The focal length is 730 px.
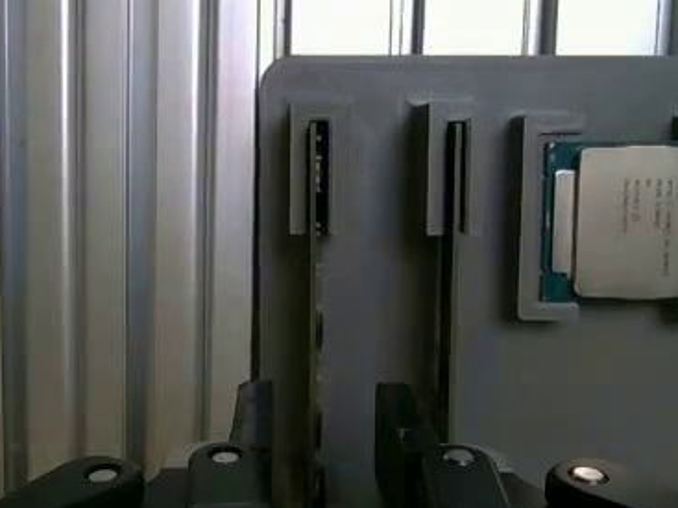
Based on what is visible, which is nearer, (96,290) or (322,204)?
(322,204)

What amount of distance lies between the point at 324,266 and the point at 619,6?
0.385ft

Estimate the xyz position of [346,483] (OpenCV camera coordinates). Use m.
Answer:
(0.002, 0.070, 0.227)

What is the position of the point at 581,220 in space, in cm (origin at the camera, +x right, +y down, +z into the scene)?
(6.6, -0.9, 20.6)

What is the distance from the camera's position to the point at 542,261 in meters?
0.211

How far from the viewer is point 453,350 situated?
216 mm

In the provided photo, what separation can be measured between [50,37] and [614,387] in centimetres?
20.1

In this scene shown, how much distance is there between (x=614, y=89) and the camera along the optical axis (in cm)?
21.6

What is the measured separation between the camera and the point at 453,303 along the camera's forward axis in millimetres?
201

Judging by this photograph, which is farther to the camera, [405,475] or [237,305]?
[237,305]

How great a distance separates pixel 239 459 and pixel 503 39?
157 millimetres

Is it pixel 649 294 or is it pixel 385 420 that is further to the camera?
pixel 649 294

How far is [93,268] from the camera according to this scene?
0.221m

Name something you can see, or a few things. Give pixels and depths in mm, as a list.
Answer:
- grey holder [603,394]: 229 mm
- square silver processor chip [641,224]: 207 mm

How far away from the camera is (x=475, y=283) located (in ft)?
0.726

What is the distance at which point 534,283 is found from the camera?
0.212 metres

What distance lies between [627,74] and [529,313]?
0.075 metres

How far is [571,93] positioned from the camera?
216 millimetres
